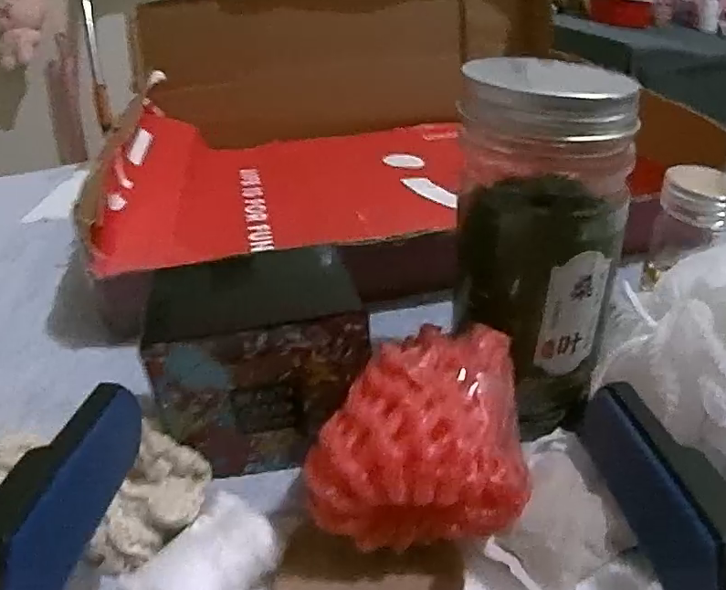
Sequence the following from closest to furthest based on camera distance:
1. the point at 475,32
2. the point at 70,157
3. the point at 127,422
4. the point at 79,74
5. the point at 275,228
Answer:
1. the point at 127,422
2. the point at 275,228
3. the point at 475,32
4. the point at 79,74
5. the point at 70,157

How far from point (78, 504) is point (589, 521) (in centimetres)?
14.2

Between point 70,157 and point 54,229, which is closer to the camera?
point 54,229

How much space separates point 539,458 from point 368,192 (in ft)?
0.79

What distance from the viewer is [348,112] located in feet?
1.55

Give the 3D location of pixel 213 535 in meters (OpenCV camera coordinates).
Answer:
(-0.041, 0.068, 0.143)

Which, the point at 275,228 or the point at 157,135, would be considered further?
the point at 157,135

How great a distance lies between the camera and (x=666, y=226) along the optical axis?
213mm

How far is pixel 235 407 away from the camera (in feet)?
0.56

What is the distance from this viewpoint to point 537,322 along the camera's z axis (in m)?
0.17

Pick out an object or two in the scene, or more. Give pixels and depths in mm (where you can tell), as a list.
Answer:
- white roll (196, 563): 134 mm
- red mesh puff (418, 452)
- tall dark jar (543, 254): 159 mm
- printed tin (261, 364): 164 mm

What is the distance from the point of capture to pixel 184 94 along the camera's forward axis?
1.413 ft

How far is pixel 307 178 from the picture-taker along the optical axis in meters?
0.40

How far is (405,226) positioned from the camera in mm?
331

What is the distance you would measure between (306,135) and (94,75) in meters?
0.92

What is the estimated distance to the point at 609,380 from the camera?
0.17 m

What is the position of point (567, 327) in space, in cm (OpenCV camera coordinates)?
(6.5, 1.1, 17.1)

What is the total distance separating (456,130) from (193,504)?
1.379 ft
